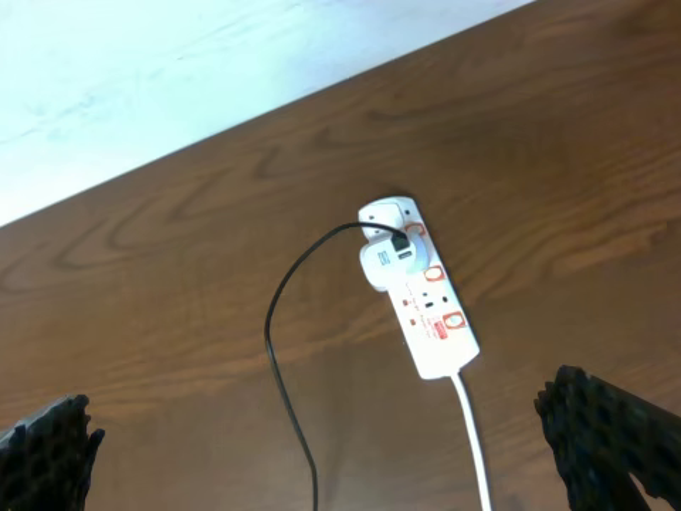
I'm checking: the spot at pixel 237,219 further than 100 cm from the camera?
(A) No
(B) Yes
(A) No
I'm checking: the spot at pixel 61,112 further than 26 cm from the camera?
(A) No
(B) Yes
(B) Yes
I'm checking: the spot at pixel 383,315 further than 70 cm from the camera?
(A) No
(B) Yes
(A) No
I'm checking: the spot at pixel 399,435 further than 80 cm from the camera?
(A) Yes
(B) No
(B) No
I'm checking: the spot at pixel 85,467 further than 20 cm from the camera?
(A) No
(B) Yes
(A) No
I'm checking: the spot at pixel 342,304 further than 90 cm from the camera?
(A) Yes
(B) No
(B) No
